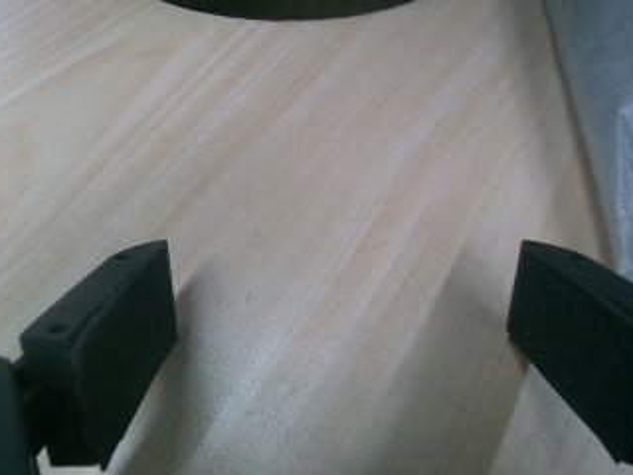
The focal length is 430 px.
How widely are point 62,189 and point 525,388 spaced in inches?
5.19

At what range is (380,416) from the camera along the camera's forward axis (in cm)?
9.5

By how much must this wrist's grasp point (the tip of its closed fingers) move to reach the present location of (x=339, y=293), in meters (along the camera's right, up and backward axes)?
(0.000, -0.007, 0.005)

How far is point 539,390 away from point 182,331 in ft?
0.276

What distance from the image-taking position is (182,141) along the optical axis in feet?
0.427

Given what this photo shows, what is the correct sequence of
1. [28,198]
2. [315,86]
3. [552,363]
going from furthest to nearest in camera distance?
[315,86]
[28,198]
[552,363]

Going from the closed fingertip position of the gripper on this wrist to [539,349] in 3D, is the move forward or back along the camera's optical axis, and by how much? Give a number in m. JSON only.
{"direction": "back", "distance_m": 0.030}

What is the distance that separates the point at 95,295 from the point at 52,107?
3.88 inches

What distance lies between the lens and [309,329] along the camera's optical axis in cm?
10.4

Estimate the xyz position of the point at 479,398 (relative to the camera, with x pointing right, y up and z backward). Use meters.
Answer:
(0.037, -0.037, -0.098)

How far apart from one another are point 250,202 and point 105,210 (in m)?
0.040

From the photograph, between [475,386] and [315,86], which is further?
[315,86]

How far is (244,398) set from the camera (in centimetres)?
9.6

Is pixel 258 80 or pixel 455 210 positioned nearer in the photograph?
pixel 455 210

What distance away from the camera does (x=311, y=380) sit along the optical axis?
0.098m

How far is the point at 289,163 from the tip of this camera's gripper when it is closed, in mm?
35

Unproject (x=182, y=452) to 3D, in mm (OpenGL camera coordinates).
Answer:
(-28, -46, -90)

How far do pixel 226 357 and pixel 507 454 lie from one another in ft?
0.213

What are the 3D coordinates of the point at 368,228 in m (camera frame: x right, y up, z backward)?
(0.014, 0.002, -0.118)

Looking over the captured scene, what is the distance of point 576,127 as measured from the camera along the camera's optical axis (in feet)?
0.459

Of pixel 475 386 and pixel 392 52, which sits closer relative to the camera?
pixel 475 386

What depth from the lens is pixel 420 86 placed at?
0.146 metres

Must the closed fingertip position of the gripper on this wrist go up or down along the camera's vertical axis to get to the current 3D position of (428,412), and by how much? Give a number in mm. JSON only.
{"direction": "down", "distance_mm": 32}

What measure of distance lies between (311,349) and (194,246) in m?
0.041

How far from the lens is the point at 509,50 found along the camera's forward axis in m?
0.157

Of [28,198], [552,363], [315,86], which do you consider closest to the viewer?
[552,363]

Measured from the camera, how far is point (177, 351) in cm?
10.0
